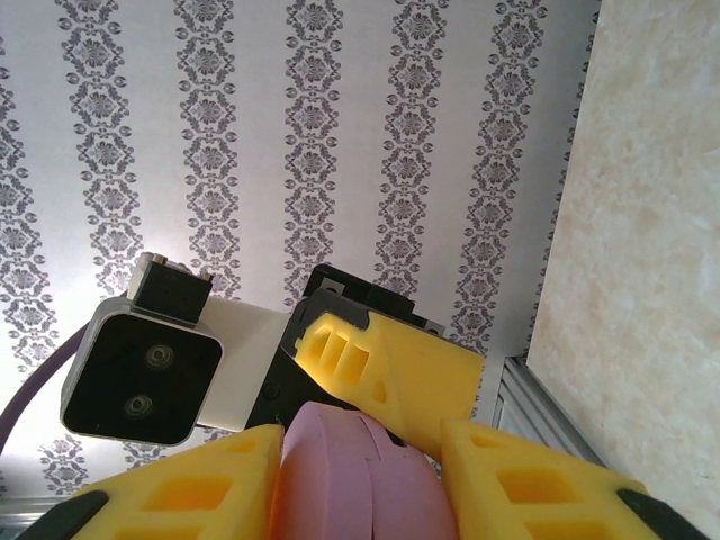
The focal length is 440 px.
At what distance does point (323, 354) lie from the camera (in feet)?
0.428

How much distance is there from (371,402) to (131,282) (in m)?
0.116

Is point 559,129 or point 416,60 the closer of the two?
point 416,60

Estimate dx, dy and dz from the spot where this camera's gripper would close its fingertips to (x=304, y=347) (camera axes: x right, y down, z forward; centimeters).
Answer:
(-1.8, -1.2, 4.7)

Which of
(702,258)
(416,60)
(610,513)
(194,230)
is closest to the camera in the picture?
(610,513)

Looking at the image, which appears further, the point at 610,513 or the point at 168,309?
the point at 168,309

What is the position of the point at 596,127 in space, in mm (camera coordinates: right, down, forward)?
(282, -176, 524)

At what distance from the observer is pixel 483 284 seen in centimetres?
70.8

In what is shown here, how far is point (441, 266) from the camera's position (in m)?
0.691

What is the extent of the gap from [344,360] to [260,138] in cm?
54.1

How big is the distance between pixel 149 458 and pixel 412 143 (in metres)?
0.685

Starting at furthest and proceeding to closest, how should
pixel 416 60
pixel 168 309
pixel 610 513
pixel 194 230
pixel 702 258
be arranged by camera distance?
pixel 194 230, pixel 416 60, pixel 702 258, pixel 168 309, pixel 610 513

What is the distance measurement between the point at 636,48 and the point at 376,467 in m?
0.550

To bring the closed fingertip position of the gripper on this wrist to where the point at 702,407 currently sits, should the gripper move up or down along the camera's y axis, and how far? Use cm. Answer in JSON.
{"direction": "down", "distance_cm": 7.8}

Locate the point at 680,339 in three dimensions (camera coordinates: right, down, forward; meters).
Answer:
(0.290, 0.058, 0.397)

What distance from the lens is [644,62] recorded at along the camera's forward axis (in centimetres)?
44.9

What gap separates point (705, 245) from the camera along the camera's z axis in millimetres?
372

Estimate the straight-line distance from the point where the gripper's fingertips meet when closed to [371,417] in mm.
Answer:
7

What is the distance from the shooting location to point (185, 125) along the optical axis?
0.585 m

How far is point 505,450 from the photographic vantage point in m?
0.075

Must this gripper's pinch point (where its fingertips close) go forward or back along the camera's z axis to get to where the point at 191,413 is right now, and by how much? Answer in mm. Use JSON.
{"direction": "forward", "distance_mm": 61}

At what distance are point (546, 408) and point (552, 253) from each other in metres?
0.219

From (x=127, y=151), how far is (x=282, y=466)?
616 millimetres

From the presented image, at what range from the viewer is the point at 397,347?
109 millimetres

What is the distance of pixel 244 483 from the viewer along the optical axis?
0.066m

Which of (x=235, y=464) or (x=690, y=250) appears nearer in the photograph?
(x=235, y=464)

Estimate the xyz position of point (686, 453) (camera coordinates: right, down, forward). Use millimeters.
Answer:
(288, 158, 386)
